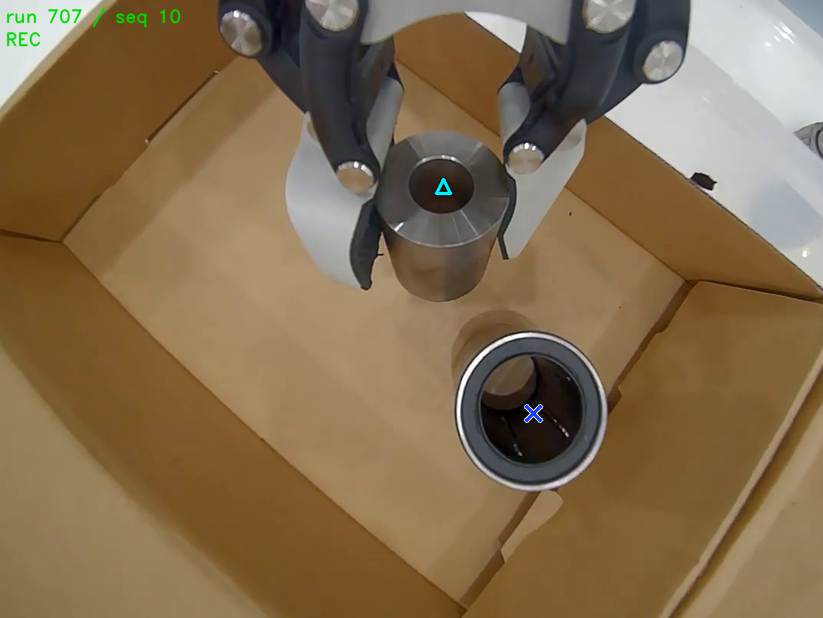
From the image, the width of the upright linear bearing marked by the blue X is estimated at 5.0 cm.
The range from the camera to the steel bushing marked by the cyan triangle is 10.7 cm.
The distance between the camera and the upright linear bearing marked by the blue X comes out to 16.1 cm.
